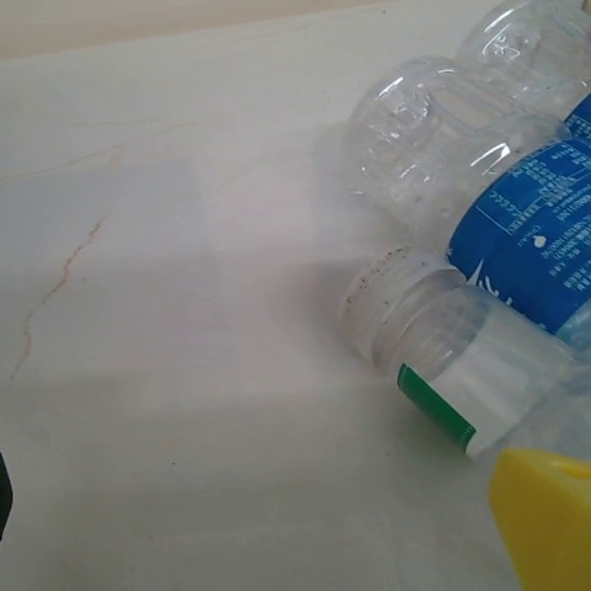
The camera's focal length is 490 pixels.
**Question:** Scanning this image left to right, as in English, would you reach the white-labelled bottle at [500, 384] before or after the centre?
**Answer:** After.

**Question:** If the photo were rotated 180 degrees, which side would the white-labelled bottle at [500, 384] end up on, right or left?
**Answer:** Left.

